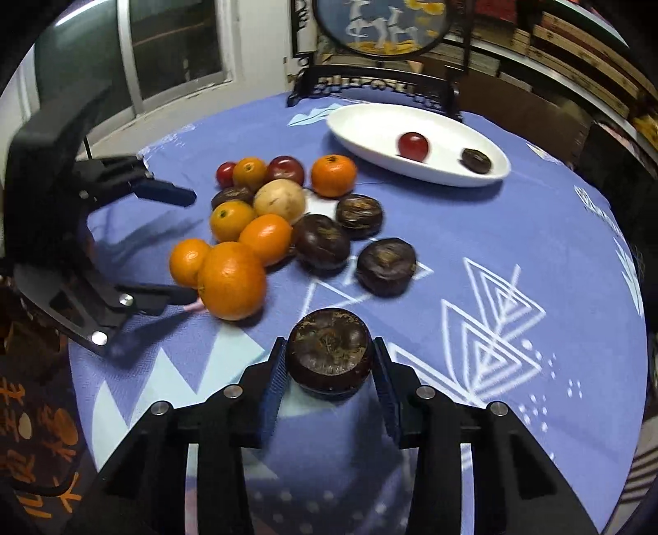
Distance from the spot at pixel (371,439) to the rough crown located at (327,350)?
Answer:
0.055 meters
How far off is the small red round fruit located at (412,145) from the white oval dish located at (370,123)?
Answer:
0.136 meters
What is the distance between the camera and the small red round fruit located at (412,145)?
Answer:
0.245 meters
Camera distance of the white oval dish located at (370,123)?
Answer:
0.339 meters
